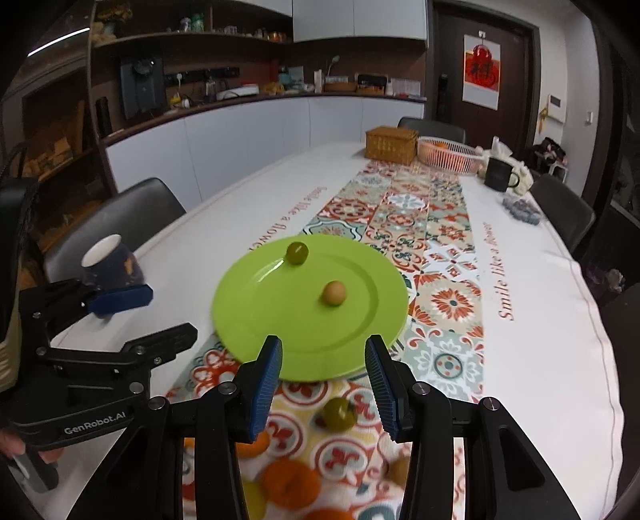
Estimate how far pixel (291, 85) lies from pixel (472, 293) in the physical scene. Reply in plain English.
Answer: In the real scene, pixel (472, 293) and pixel (291, 85) are separated by 227 cm, point to point.
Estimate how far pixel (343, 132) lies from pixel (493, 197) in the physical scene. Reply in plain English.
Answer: In the real scene, pixel (493, 197) and pixel (343, 132) are separated by 149 cm, point to point.
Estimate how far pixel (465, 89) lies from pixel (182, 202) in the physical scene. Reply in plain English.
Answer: In the real scene, pixel (182, 202) and pixel (465, 89) are separated by 227 cm, point to point.
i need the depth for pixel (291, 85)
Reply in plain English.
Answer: Measured from the camera, pixel (291, 85) is 170 cm away.
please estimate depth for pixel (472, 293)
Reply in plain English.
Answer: Looking through the camera, pixel (472, 293) is about 29 cm away.
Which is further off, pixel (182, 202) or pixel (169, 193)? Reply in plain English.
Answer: Of pixel (182, 202) and pixel (169, 193), the one sitting further away is pixel (182, 202).
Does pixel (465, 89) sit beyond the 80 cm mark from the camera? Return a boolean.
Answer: true
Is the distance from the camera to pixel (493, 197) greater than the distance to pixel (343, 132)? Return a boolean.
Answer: false
